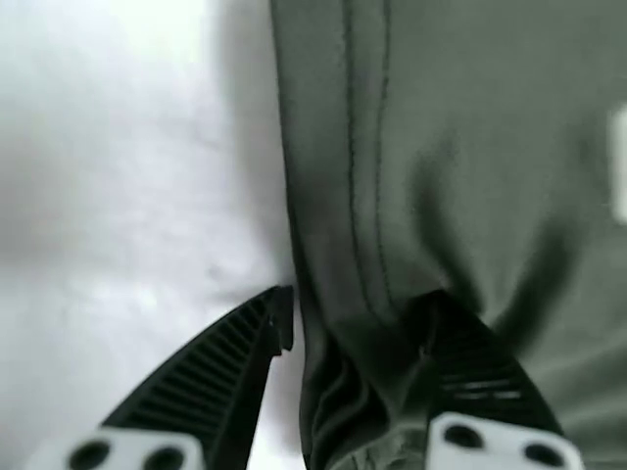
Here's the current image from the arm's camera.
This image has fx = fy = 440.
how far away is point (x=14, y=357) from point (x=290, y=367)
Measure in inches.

About 3.4 inches.

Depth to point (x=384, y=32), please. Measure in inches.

4.0 inches or so.

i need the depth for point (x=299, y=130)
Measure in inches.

4.4 inches from the camera.

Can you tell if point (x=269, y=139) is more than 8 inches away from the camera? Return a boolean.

false

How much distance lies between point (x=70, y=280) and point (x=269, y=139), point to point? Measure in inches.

~2.8 inches

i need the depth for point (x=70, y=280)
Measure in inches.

5.1 inches.

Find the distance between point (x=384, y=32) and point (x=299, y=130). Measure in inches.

About 1.2 inches apart.

